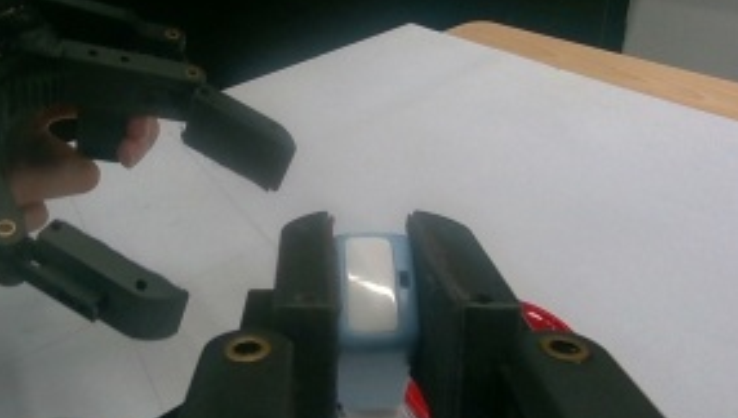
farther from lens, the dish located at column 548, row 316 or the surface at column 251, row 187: the surface at column 251, row 187
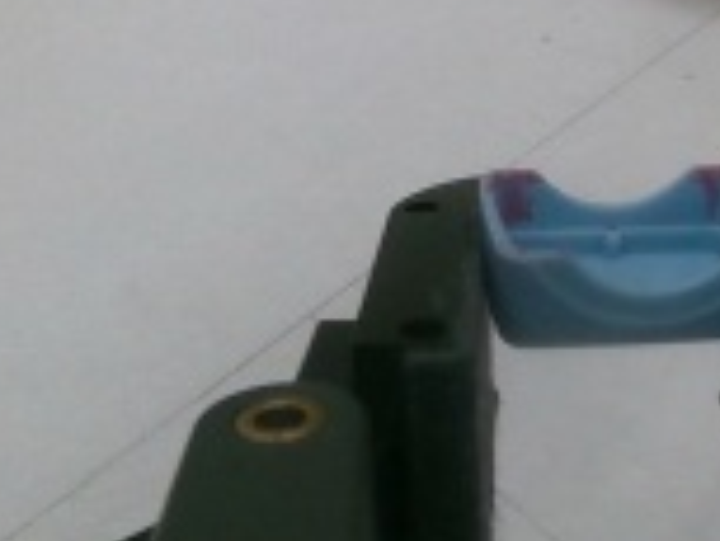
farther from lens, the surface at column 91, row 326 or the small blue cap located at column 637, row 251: the surface at column 91, row 326
